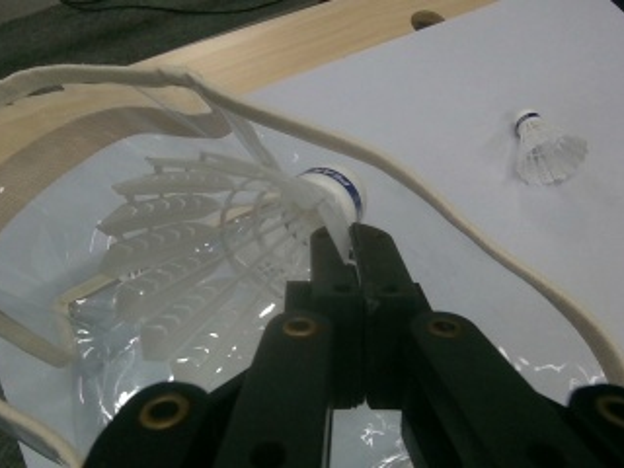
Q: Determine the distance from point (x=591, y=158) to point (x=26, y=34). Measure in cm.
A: About 146.7cm, straight-line.
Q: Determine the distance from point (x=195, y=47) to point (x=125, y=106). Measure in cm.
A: About 27.3cm, straight-line.
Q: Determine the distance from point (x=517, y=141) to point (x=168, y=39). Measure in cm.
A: About 117.7cm, straight-line.
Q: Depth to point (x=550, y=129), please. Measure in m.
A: Estimated at 0.405m.
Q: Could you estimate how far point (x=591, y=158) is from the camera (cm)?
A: Maybe 45.7cm.
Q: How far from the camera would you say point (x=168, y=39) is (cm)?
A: Point (x=168, y=39) sits about 129.0cm away.
